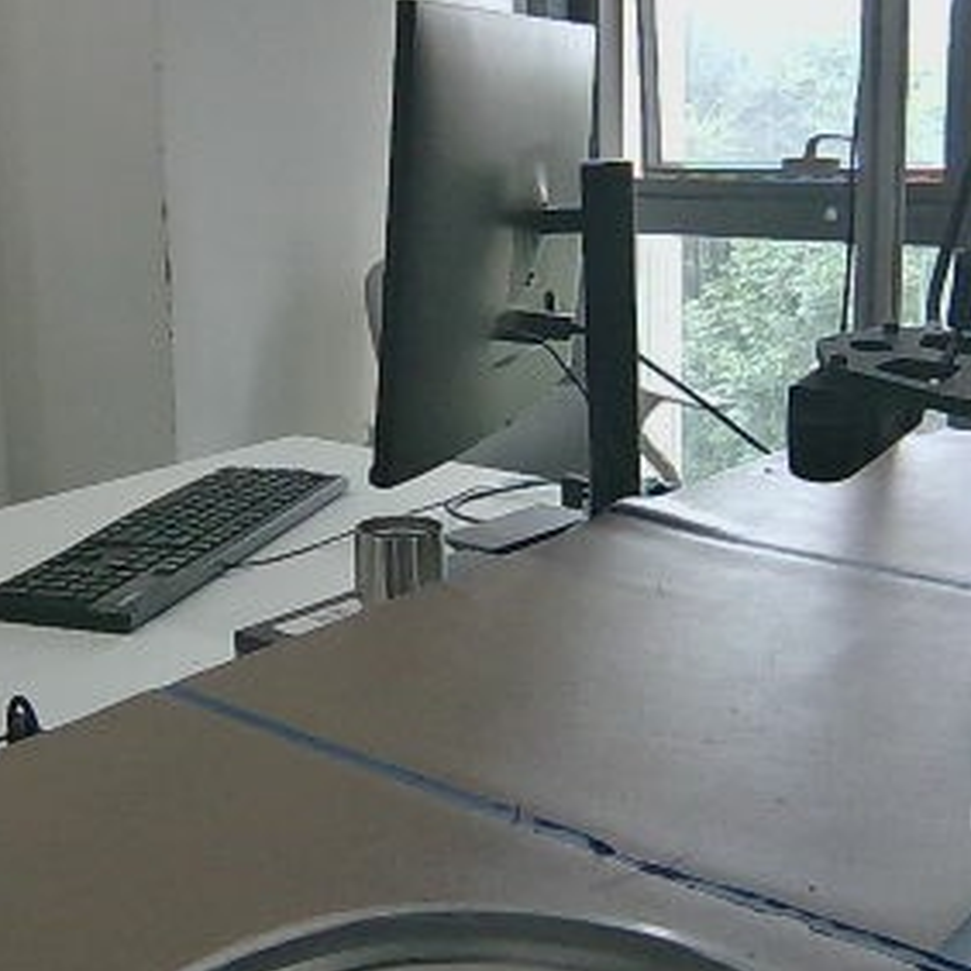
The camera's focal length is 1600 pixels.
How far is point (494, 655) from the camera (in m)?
0.840
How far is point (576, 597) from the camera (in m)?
0.935
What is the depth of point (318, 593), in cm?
127.1
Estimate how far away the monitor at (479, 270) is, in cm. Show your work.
Real size ≈ 32.4 cm
Endpoints: (464, 456), (501, 13)
Size in pixels = sqrt((501 - 464)^2 + (456 - 13)^2) = 445 px
Distance from the camera = focal length * real size / size in pixels = 1600 * 32.4 / 445 = 116.5 cm
